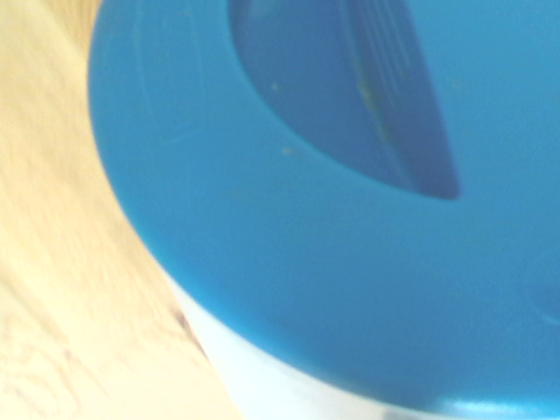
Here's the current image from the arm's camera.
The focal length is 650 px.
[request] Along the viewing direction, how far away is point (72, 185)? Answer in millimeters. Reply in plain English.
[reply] Along the camera's viewing axis, point (72, 185) is 368 millimeters out.
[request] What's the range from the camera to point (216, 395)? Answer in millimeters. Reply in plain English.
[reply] The range from the camera to point (216, 395) is 422 millimeters.
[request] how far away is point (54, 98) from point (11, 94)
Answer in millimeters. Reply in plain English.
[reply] Straight-line distance, point (11, 94) to point (54, 98): 22 millimeters.
